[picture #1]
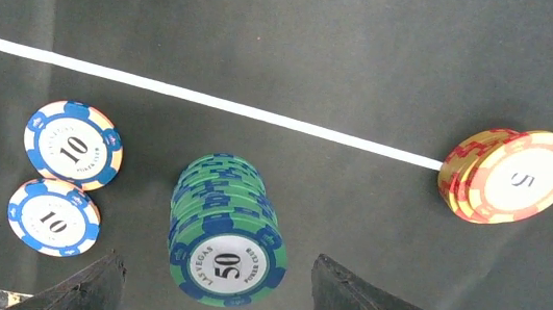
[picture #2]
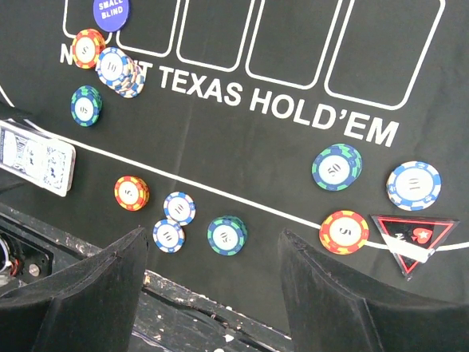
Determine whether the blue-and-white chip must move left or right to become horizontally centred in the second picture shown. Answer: Left
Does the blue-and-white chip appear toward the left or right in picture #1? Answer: Left
